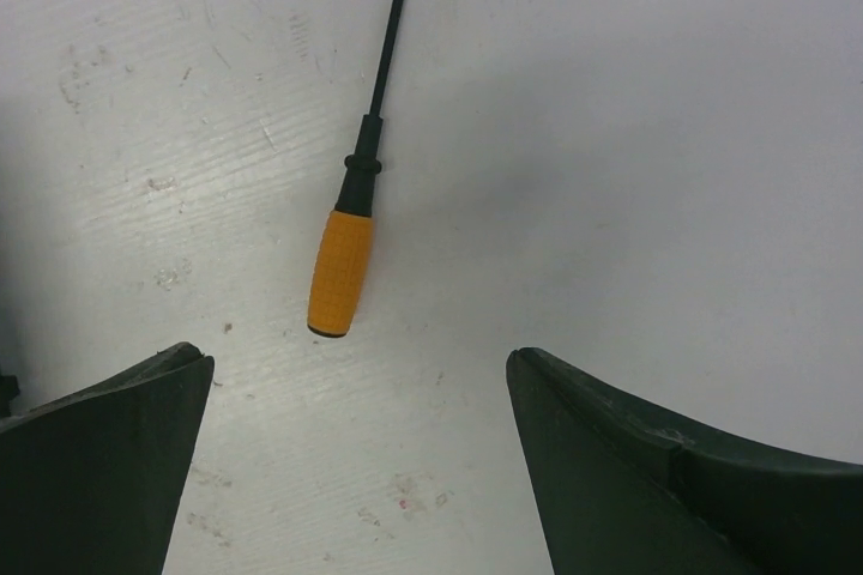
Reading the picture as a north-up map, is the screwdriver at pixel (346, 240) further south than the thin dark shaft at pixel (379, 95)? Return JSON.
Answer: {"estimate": "yes"}
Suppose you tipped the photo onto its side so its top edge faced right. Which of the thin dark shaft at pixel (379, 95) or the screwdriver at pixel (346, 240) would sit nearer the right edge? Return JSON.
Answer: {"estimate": "the thin dark shaft"}
